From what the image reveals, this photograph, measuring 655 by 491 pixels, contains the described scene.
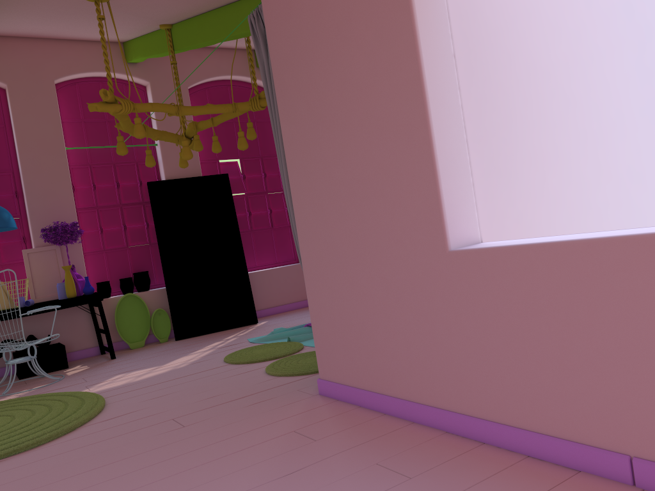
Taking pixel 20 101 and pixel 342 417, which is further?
pixel 20 101

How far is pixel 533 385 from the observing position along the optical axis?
2.42 m

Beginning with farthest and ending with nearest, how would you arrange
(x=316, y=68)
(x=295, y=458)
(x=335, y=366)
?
(x=335, y=366) > (x=316, y=68) > (x=295, y=458)

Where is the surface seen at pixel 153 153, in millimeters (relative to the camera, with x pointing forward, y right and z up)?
(8140, -2501, 1420)

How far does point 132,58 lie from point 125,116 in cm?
293

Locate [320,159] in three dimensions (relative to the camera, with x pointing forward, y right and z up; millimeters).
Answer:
(3541, -46, 578)

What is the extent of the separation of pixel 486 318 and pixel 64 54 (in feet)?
22.8

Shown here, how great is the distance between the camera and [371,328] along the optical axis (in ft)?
11.0

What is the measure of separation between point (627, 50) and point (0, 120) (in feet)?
22.9

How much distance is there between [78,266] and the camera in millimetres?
7315

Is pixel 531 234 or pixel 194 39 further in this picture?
pixel 194 39

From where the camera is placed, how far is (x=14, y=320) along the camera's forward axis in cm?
689

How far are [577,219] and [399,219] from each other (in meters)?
1.21

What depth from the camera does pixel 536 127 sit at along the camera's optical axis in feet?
10.7

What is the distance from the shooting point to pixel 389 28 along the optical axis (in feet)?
9.35

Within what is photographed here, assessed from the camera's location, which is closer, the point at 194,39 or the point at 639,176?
the point at 639,176

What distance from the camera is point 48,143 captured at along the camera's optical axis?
7205 millimetres

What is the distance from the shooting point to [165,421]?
3.87 metres

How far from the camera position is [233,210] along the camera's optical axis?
323 inches

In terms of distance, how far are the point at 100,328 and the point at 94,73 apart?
3.41 meters

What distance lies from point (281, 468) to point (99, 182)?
6.08 m

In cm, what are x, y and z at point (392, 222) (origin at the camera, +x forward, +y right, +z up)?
(305, 35, 16)

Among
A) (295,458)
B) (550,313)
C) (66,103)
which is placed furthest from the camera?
(66,103)
